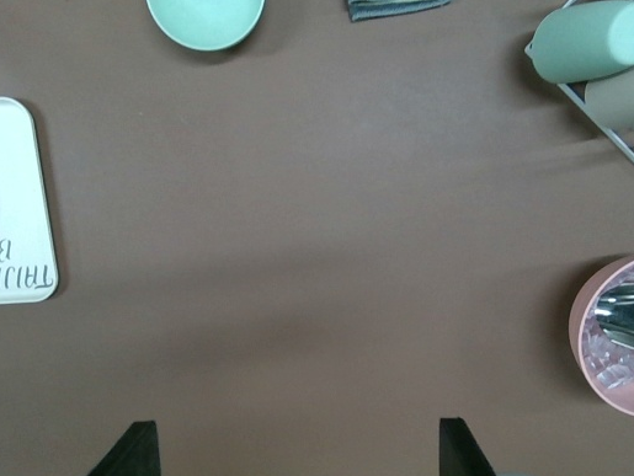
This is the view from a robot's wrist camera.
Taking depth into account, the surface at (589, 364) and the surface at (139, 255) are 58.5 cm apart.
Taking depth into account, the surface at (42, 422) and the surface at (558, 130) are 80.3 cm apart.
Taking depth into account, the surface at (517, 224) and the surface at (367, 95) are 24.9 cm apart.
